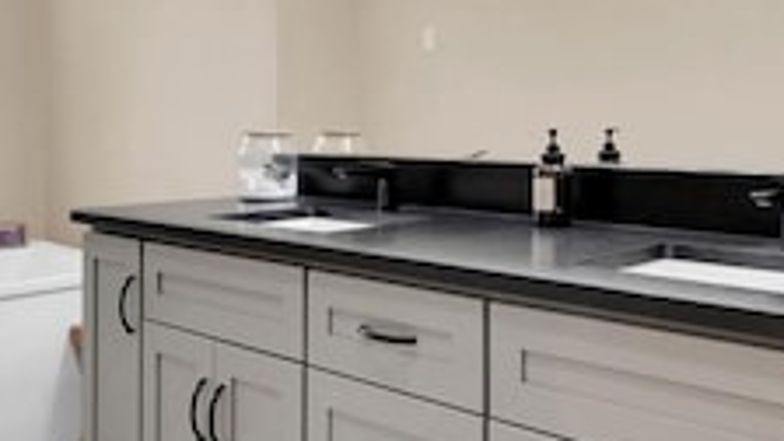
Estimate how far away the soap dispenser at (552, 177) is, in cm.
221.1
